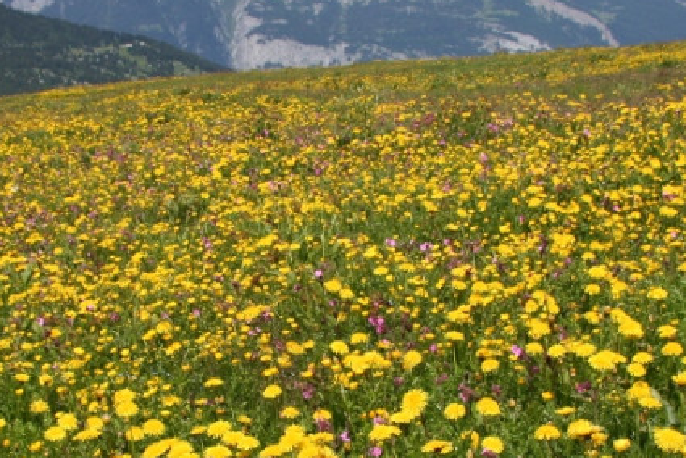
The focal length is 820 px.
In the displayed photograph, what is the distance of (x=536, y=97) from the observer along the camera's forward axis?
19.0 meters

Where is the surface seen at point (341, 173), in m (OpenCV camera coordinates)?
(-0.04, -0.87, 13.15)

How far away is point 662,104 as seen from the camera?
1578cm

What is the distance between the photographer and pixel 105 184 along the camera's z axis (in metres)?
14.7

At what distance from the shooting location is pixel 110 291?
28.9 feet

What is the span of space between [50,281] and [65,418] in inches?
184

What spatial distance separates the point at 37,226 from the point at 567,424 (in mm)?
9688

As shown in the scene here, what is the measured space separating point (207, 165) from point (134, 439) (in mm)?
10229

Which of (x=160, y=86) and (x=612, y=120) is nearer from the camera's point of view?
(x=612, y=120)

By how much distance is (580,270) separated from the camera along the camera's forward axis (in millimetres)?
7505

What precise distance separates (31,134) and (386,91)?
9771 mm

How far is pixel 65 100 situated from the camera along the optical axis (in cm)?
3263

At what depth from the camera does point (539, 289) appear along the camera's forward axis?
7.07 metres

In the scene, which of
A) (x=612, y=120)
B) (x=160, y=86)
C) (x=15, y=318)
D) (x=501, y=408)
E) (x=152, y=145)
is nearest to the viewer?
(x=501, y=408)

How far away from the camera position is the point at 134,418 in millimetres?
5684

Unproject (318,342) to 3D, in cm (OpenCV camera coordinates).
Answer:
(-21, 97, 689)

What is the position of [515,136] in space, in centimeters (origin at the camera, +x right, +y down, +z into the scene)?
(291, -154, 1422)

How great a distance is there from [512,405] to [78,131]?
18466mm

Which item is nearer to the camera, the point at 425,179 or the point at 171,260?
the point at 171,260

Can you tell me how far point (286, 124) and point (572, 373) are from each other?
13417mm

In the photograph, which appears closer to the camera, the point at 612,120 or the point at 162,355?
the point at 162,355

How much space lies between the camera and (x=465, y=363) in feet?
19.9

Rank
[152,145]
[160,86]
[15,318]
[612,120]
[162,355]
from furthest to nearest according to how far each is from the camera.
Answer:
[160,86] → [152,145] → [612,120] → [15,318] → [162,355]
